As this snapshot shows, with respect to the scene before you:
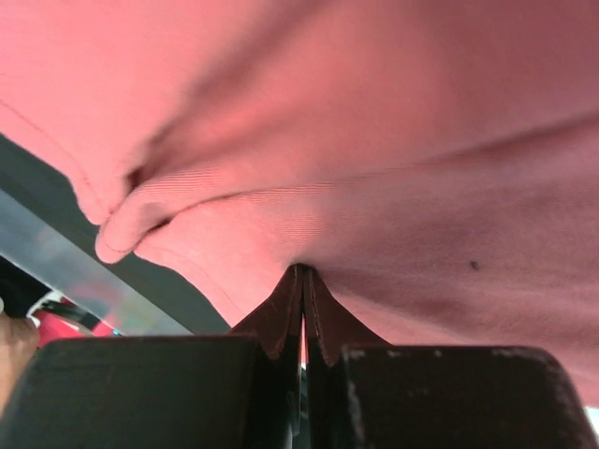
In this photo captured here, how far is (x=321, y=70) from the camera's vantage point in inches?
3.65

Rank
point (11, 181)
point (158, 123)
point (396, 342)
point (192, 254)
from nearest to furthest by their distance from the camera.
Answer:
point (158, 123)
point (396, 342)
point (192, 254)
point (11, 181)

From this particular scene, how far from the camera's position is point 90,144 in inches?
6.21

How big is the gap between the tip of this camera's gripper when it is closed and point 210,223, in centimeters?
4.4

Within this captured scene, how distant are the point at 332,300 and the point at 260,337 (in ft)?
0.102

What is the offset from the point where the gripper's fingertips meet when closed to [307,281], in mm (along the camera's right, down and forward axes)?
(2, -1, -24)

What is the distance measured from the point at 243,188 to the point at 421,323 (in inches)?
3.37

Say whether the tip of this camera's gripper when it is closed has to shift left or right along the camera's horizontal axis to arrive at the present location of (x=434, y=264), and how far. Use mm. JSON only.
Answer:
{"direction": "right", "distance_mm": 44}

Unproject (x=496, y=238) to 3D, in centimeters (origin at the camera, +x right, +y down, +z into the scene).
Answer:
(5.7, 0.2, 10.9)

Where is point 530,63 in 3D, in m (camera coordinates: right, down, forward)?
(0.047, -0.035, 0.076)

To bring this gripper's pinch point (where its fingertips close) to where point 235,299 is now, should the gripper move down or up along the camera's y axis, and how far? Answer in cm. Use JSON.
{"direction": "down", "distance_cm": 2.0}

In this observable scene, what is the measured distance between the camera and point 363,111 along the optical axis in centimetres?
9.7

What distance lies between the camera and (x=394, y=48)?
83 millimetres

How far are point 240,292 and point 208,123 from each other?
0.095 metres

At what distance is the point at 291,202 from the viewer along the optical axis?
127 millimetres

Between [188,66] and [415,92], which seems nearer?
[415,92]

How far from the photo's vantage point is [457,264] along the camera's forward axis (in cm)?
12.0

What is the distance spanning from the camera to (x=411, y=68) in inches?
3.36

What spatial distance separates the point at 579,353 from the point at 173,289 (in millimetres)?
239

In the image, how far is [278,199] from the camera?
129 mm

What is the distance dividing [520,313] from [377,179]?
0.068 metres

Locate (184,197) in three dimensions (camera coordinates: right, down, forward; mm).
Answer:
(-48, -13, 143)

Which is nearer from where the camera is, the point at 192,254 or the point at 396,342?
the point at 396,342

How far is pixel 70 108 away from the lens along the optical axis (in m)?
0.146

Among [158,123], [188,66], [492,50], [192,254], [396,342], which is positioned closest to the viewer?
[492,50]

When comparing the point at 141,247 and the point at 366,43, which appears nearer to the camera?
the point at 366,43

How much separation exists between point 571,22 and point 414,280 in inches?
3.33
